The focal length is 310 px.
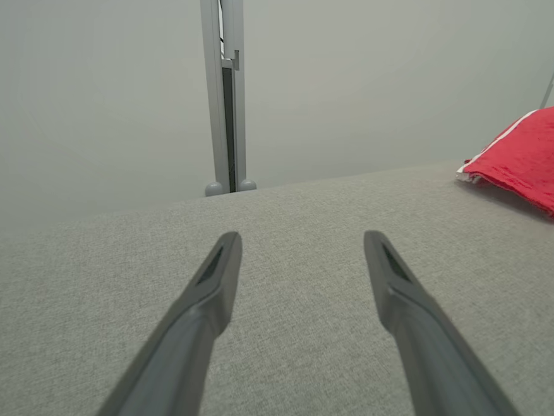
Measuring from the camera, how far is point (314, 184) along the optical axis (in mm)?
426

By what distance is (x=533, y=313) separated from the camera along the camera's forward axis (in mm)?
198

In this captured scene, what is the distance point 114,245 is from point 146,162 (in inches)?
16.05

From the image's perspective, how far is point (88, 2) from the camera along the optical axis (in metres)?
0.508

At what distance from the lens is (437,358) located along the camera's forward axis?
0.190ft

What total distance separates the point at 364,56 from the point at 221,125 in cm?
35.6

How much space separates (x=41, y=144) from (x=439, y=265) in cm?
65.6

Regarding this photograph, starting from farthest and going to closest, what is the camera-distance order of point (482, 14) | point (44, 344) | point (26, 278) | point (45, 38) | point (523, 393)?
point (482, 14)
point (45, 38)
point (26, 278)
point (44, 344)
point (523, 393)

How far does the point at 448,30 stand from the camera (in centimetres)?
71.8

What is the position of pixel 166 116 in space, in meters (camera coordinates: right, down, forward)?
(-0.212, -0.177, 0.627)

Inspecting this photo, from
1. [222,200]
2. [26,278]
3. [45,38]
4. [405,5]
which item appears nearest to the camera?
[26,278]

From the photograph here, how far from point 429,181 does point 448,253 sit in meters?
0.205

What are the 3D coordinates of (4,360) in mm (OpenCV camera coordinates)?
(-152, 85, 178)

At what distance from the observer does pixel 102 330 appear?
195 mm

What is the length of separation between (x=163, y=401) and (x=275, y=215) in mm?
277

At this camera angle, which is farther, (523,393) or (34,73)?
(34,73)

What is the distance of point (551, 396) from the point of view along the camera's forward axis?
5.87 inches

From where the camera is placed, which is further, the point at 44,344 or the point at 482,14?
the point at 482,14

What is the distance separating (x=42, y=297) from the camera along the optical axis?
0.224 meters

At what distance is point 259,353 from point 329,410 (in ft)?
0.163

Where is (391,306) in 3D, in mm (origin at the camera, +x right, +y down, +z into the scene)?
(30, 26, 77)

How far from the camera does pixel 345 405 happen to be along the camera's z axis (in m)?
0.151
